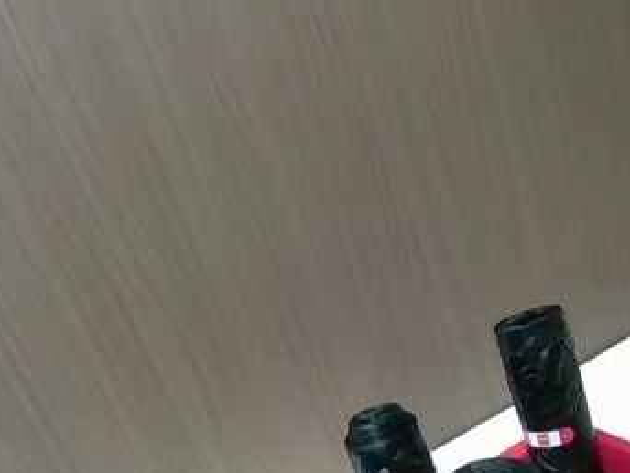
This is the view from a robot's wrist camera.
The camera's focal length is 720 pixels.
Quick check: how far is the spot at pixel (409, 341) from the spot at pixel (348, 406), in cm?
It comes to 7.4 cm.
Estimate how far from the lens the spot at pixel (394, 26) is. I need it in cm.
I'd say 57.2 cm.
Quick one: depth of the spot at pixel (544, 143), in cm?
62.6 cm from the camera.
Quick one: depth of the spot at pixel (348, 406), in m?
It's 0.586 m away.
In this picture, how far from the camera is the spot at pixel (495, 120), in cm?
Maybe 60.8 cm.
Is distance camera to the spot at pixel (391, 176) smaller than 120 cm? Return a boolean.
True
